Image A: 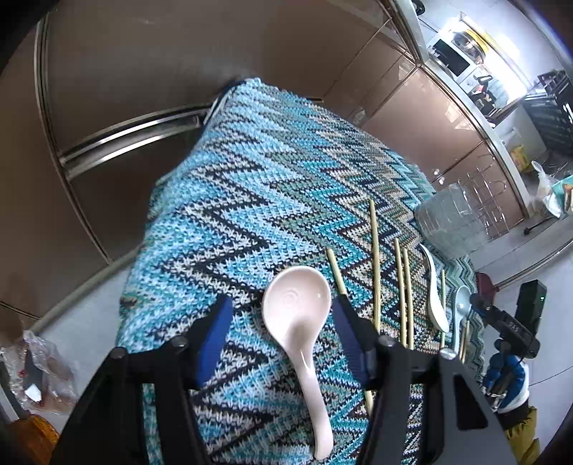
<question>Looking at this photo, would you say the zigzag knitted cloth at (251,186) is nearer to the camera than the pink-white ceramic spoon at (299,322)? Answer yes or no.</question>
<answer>No.</answer>
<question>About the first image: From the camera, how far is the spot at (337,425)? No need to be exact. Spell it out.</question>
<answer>Twelve centimetres.</answer>
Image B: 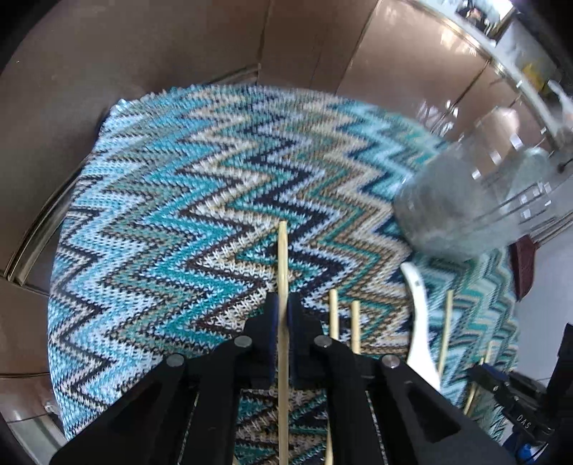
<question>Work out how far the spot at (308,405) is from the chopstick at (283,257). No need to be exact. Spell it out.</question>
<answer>Ten centimetres.</answer>
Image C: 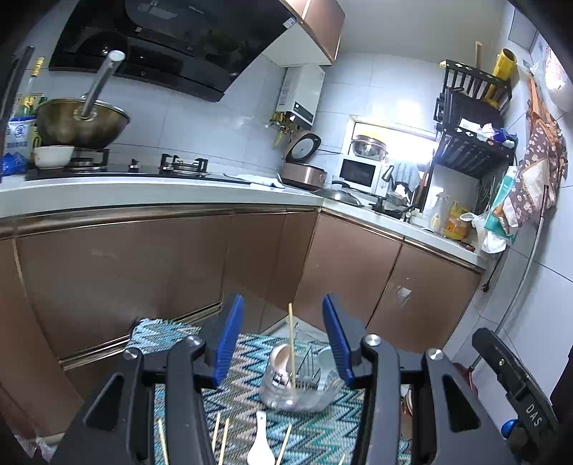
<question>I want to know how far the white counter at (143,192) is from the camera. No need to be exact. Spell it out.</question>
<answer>Thirty-six centimetres.</answer>
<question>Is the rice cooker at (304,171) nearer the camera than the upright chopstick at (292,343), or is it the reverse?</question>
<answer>The upright chopstick.</answer>
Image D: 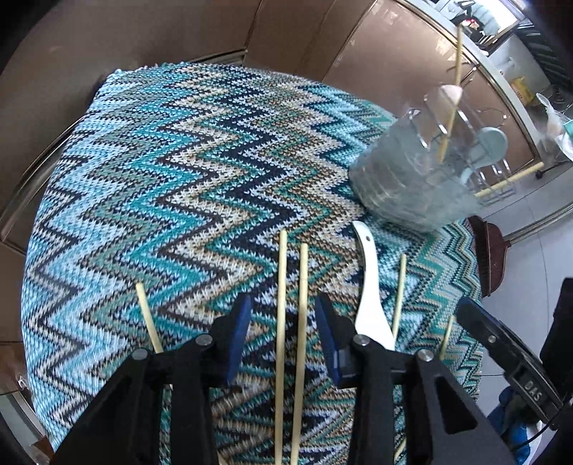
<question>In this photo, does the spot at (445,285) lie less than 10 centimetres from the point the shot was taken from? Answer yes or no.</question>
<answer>No.</answer>
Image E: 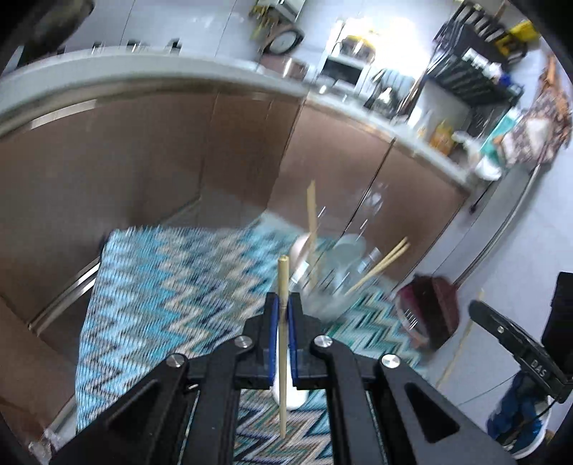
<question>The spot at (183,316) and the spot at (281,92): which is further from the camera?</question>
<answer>The spot at (281,92).</answer>
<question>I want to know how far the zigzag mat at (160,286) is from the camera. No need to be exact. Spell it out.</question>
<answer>Thirty-two centimetres.</answer>
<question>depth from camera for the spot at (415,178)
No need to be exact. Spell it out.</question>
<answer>Eighty-four centimetres.</answer>
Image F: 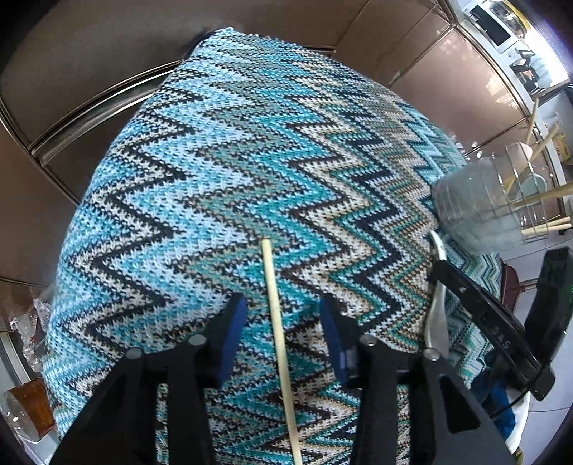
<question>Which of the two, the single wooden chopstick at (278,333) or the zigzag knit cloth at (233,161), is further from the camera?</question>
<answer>The zigzag knit cloth.</answer>
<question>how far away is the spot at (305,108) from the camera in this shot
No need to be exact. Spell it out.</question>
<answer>Eighteen centimetres.</answer>
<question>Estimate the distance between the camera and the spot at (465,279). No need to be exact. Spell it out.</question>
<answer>Fourteen centimetres.</answer>
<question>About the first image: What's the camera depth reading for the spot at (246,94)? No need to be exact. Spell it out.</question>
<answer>Twenty-five centimetres.</answer>
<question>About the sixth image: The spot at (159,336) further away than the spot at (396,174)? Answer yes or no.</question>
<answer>No.</answer>
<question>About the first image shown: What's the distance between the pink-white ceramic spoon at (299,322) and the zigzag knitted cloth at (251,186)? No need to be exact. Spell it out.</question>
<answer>Twelve centimetres.</answer>
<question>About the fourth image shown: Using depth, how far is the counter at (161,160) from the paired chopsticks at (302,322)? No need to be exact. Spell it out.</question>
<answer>Seventeen centimetres.</answer>
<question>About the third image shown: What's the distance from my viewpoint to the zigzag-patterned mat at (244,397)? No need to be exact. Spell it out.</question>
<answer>Thirty-four centimetres.</answer>
